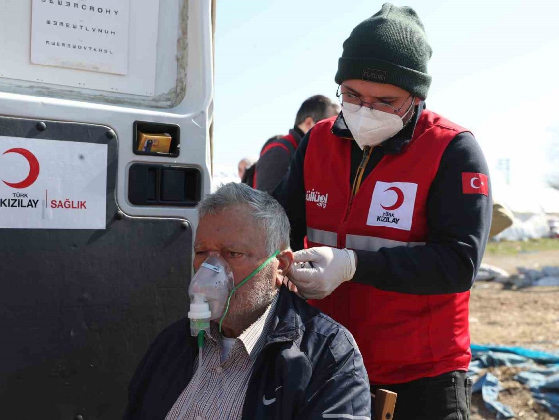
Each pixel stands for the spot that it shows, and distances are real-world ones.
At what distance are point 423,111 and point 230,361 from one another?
113 cm

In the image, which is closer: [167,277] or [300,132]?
[167,277]

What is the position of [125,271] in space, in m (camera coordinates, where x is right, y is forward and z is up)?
(-0.56, 2.37, -0.22)

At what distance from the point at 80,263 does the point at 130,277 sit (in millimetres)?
195

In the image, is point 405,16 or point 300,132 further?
point 300,132

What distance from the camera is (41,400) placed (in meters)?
2.21

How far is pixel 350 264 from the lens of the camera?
2088 mm

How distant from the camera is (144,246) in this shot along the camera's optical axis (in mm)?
2410

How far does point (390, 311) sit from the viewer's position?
2.20m

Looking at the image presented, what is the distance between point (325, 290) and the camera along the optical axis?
2.10m

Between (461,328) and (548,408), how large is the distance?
3442 millimetres

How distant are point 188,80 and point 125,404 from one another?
4.14 feet

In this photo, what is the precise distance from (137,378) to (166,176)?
2.46 feet

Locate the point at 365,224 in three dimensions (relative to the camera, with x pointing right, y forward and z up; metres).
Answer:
(0.30, 2.25, -0.05)

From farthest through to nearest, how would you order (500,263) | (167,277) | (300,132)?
(500,263)
(300,132)
(167,277)

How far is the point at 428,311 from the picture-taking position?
2.20 metres

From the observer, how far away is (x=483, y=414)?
5.25 metres

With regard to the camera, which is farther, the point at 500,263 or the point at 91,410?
the point at 500,263

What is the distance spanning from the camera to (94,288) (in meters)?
2.30

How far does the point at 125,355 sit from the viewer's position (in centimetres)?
239

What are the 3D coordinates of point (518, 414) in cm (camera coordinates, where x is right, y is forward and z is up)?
(189, 515, -162)

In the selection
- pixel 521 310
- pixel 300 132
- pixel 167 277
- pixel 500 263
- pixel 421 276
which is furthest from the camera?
pixel 500 263

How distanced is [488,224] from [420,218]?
0.22m
